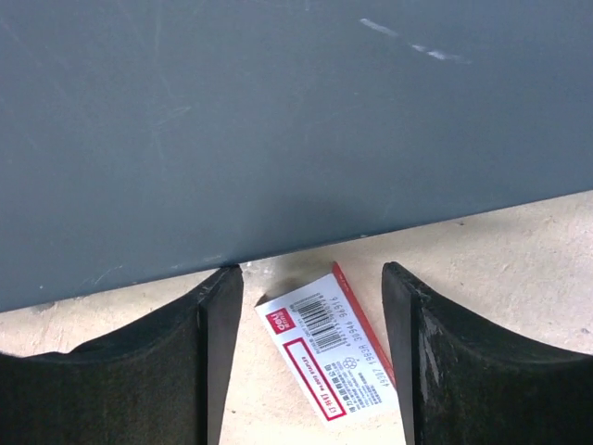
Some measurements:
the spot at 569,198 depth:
15 cm
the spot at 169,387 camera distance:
8 cm
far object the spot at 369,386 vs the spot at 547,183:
The spot at 369,386
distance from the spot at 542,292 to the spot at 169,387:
15 cm
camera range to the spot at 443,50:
11 cm
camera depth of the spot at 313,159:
12 cm
